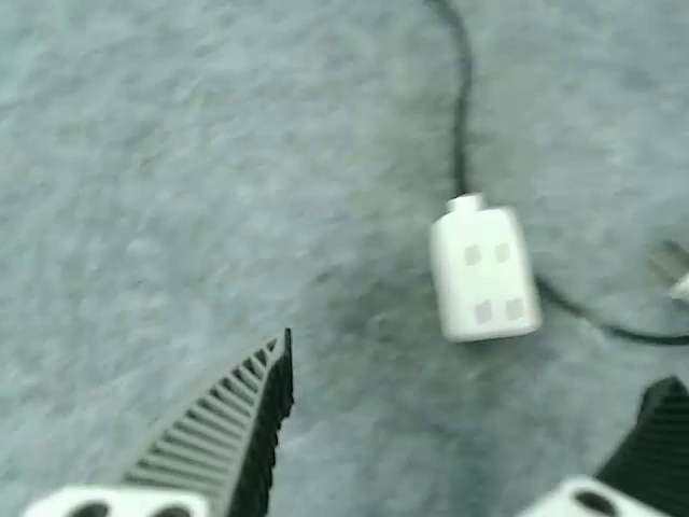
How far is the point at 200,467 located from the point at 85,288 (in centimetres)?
13.1

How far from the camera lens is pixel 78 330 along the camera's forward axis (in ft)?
0.60

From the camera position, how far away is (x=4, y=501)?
0.17 m

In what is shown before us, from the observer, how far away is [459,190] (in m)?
0.21

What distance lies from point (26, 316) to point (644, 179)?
0.26m

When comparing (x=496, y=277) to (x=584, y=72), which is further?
(x=584, y=72)

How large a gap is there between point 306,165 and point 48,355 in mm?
122

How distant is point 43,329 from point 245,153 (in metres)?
0.10

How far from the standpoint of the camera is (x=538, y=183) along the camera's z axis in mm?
212

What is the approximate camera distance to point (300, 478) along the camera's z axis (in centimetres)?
18.0

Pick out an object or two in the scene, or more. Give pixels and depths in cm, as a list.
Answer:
- white corded outlet socket [486,270]: 17.7 cm

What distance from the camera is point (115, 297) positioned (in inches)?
7.35

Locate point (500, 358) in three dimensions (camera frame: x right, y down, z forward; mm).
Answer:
(63, 40, 196)

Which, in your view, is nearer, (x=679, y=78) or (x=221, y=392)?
(x=221, y=392)

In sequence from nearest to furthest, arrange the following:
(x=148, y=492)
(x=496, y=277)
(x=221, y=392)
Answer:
(x=148, y=492) → (x=221, y=392) → (x=496, y=277)

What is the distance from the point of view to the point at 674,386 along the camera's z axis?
3.99 inches

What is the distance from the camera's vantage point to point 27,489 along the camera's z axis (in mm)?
171

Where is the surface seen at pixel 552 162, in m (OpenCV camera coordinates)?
(0.092, -0.043, 0.215)
